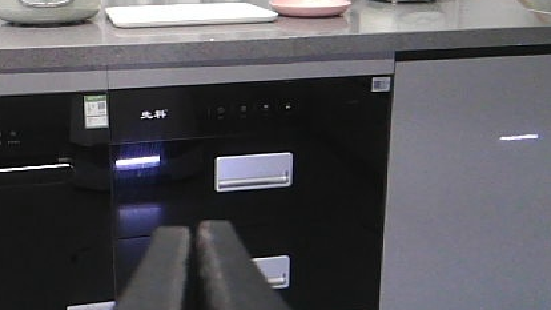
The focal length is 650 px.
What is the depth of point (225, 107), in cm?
130.4
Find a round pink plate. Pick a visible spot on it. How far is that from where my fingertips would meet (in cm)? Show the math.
Where the fingertips would meet: at (187, 266), depth ~ 12.0 cm
Round pink plate: at (293, 7), depth ~ 152.6 cm
Forward = object depth - fingertip depth = 152.6 - 12.0 = 140.6 cm
Right of the fingertips ~ 24.9 cm
Down from the fingertips ~ -25.3 cm
Distance = sqrt(forward**2 + right**2 + down**2) = sqrt(140.6**2 + 24.9**2 + (-25.3)**2) = 145.0 cm
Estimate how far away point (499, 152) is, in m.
1.443
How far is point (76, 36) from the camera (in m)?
1.300
